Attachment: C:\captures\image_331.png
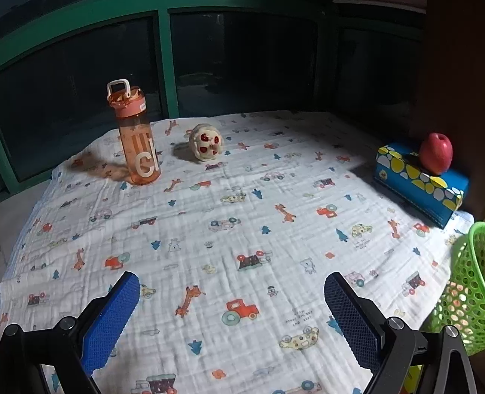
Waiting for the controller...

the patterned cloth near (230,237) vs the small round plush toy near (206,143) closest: The patterned cloth
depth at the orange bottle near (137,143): 16.9 in
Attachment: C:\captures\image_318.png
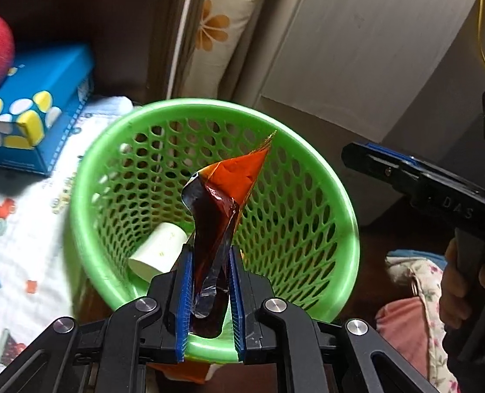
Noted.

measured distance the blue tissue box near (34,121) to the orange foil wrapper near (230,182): 7.6 in
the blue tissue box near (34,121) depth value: 6.8 in
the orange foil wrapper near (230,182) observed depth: 4.1 in
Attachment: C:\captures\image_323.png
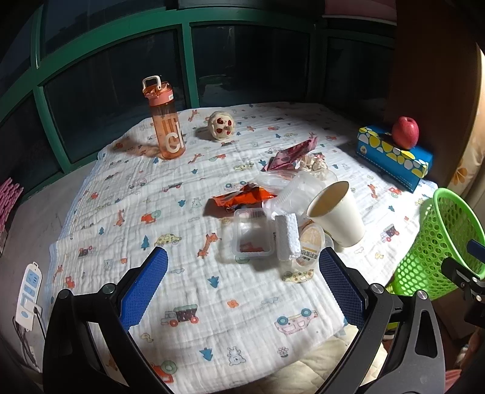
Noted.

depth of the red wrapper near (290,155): 16.1 in
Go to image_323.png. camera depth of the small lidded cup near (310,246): 9.2 in
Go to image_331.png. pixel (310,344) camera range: 8.6 in
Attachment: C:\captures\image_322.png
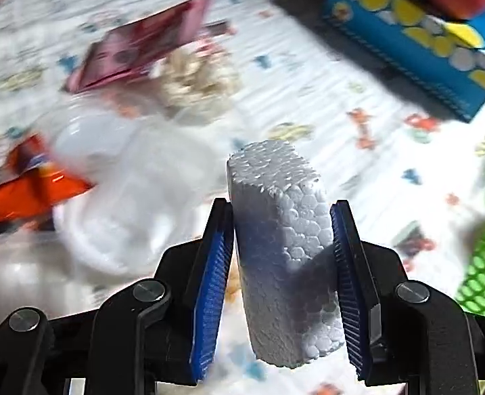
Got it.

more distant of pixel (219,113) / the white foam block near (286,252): Pixel (219,113)
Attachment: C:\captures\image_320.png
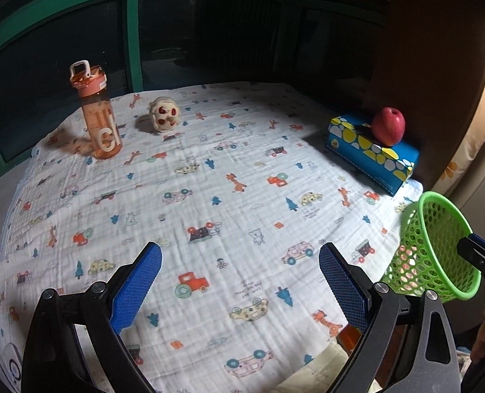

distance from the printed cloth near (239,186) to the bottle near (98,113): 13.2 in
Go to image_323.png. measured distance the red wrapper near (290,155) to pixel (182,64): 20.1 in
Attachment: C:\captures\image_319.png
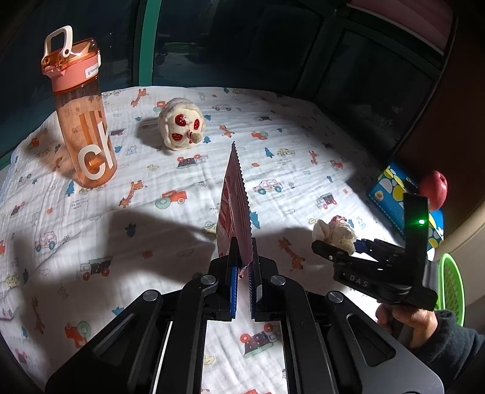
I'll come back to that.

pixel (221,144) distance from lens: 13.9 in
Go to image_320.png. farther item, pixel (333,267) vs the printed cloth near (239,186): The printed cloth near (239,186)
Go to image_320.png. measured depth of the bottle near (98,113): 12.7 in
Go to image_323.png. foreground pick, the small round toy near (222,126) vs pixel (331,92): The small round toy near (222,126)
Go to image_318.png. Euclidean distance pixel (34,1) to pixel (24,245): 11.6 in
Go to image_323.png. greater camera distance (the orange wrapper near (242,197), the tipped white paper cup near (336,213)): The orange wrapper
